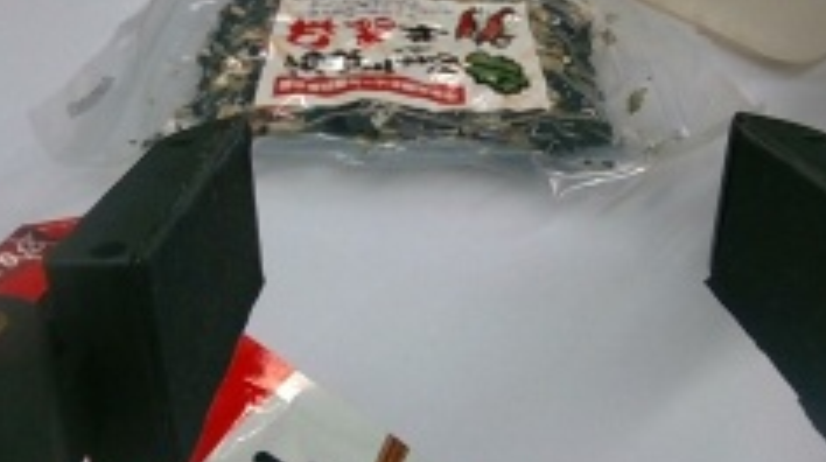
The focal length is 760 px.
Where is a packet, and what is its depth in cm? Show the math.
Pixel: (383, 64)
Edges: (103, 51), (736, 92)
Size in the image = √((736 − 103)² + (92 − 51)²) = 634 px
Actual size ≈ 27.5 cm
Depth = focal length × actual size ÷ size in the image = 760 × 27.5 ÷ 634 = 33.0 cm
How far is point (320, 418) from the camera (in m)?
0.208
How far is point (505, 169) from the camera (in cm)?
30.4
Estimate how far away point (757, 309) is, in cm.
9.9
